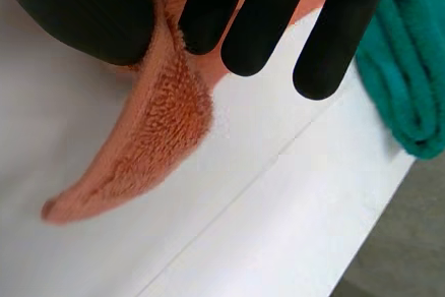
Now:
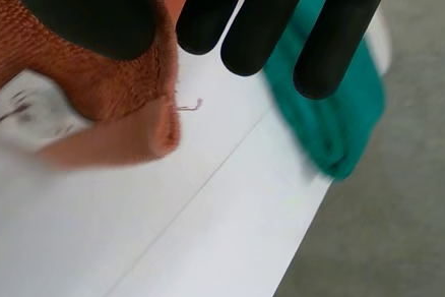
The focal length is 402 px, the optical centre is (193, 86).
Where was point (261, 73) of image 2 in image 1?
hidden
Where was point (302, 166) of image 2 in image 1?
[384, 141]
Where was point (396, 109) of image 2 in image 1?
out of view
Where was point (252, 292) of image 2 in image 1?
[325, 265]
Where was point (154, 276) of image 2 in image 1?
[229, 237]
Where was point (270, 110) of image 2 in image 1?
[354, 80]
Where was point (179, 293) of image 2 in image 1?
[252, 257]
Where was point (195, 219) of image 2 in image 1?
[271, 185]
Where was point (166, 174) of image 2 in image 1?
[244, 138]
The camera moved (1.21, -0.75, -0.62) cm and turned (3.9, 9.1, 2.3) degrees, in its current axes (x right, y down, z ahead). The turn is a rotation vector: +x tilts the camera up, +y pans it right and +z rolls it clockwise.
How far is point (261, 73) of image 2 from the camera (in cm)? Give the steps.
In image 1: hidden, so can't triangulate
Depth by eye ≈ 38.5 cm
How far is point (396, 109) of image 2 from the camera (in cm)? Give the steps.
In image 1: out of view, so can't triangulate
Depth by eye ≈ 77.5 cm
